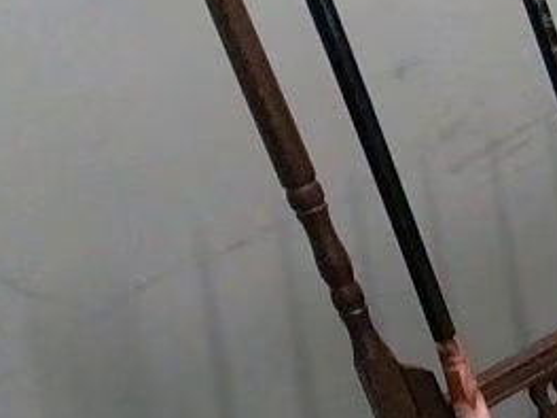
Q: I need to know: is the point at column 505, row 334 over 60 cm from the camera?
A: no
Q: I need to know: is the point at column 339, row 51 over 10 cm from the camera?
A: yes
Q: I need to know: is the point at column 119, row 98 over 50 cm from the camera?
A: no
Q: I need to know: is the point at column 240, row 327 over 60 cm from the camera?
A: no
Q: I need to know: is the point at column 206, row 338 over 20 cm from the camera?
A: yes
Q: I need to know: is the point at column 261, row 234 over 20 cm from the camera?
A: yes
